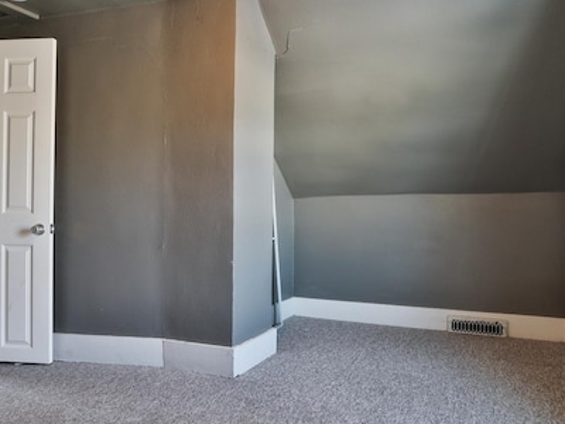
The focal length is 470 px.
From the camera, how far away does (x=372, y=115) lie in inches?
130

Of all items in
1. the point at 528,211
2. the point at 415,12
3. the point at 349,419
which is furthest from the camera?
the point at 528,211

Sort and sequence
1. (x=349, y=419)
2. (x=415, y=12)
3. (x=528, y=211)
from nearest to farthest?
(x=349, y=419) → (x=415, y=12) → (x=528, y=211)

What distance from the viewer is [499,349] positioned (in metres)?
3.20

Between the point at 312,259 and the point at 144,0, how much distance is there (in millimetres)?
2429

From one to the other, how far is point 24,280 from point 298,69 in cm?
222

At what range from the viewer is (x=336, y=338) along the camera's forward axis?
11.5 ft

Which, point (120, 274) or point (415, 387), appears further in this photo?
point (120, 274)

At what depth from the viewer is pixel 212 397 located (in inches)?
94.3

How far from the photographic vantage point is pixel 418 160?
3515mm

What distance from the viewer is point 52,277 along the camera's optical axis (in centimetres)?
298

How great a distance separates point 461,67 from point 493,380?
72.8 inches

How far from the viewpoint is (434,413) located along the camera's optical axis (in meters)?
2.20

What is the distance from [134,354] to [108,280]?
497 mm

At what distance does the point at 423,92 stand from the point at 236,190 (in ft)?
4.58

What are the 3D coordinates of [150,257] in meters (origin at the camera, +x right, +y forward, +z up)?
(-0.83, 2.94, -0.29)

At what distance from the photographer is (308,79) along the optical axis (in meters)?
3.22

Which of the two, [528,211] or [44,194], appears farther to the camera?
[528,211]

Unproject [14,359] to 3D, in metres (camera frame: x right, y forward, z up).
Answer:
(-1.65, 2.90, -0.91)

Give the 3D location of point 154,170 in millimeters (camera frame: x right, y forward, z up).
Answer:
(-801, 2928, 262)

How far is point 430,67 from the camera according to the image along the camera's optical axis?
291 cm

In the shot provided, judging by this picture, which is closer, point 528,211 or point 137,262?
point 137,262

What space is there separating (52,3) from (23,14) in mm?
303
